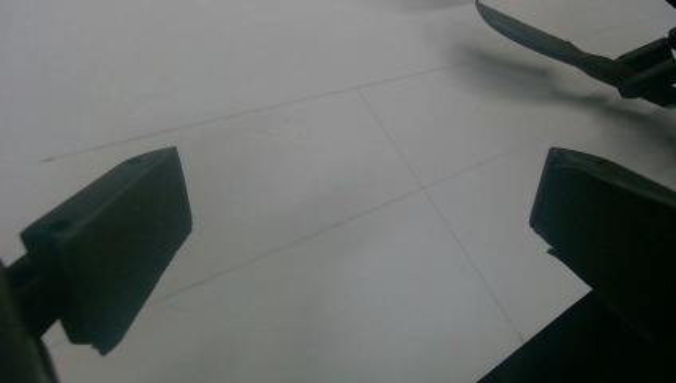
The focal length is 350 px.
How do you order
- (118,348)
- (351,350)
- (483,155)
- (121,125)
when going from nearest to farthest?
1. (118,348)
2. (351,350)
3. (121,125)
4. (483,155)

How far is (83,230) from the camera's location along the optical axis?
5.6 cm

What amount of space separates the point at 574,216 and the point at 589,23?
46.3 cm

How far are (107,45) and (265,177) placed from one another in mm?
139

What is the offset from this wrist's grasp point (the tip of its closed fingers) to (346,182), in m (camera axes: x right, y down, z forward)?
(0.001, -0.001, 0.113)

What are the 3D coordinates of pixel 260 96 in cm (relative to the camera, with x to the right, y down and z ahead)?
(-5.3, -6.5, 23.6)

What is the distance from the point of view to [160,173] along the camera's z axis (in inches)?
2.99

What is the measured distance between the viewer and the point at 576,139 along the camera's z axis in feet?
0.983

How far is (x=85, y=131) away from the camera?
0.631 ft

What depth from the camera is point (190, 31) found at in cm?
24.8

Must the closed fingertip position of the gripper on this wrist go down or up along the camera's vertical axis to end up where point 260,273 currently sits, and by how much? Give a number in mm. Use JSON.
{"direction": "down", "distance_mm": 47}

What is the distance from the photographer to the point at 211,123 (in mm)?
216

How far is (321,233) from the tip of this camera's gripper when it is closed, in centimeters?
9.7

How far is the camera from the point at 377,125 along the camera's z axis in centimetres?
25.0

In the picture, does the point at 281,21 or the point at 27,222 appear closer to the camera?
the point at 27,222

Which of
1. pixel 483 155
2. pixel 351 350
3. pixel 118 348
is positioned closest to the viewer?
pixel 118 348

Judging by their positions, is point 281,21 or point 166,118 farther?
point 281,21

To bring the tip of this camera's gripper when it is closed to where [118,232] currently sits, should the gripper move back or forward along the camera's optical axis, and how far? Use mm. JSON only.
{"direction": "back", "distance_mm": 44}

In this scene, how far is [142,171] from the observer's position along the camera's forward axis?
0.234 feet

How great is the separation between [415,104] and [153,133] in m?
0.185

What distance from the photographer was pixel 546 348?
0.200m

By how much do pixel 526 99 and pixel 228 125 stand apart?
258 mm

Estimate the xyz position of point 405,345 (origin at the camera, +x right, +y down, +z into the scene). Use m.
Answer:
(0.036, 0.081, 0.181)

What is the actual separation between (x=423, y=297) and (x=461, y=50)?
237mm

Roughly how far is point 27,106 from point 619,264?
266mm

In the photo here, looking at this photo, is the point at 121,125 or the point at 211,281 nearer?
the point at 211,281

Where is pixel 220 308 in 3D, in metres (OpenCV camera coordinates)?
(-0.057, 0.057, 0.167)
